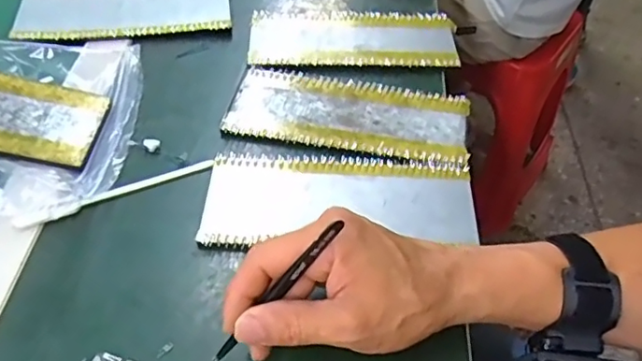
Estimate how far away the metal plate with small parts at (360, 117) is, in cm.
48.6
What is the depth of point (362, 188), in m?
0.427
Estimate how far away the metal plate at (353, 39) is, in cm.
55.5
